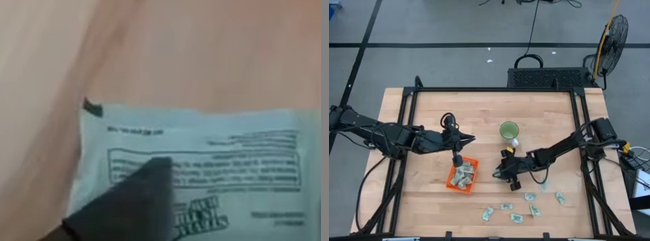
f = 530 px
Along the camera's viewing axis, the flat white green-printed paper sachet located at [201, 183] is 4.2 in out.
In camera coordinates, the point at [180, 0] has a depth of 4.7 in.
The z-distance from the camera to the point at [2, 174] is 4.1 in.
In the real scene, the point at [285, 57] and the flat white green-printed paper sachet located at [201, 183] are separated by 1.4 in, point to point.
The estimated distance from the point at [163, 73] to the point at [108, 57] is 0.5 in.
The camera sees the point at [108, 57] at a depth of 4.4 in.
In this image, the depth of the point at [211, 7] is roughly 4.7 in.
